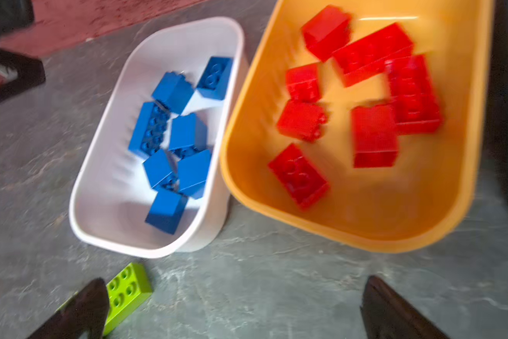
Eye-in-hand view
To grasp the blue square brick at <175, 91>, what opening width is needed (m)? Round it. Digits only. 0.04
